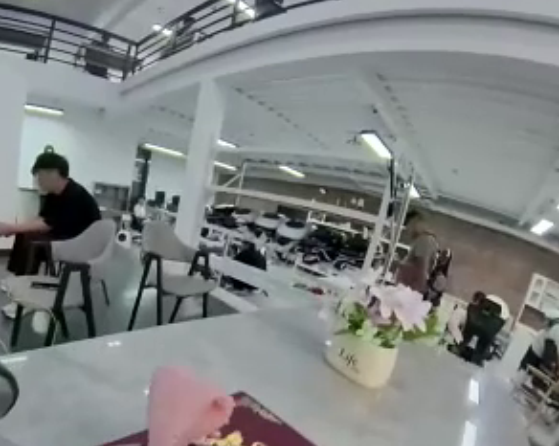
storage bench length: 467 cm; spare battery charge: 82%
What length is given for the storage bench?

467 cm

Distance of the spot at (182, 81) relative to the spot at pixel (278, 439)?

It comes to 4.14 meters.

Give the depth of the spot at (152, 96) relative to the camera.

Somewhere near 4.05 meters.

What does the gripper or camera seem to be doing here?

Possibly handling a pink item at a table

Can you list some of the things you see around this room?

Table, potted flowers, chairs, people, railing, ceiling lights

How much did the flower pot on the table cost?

I can't tell its price from a photo.

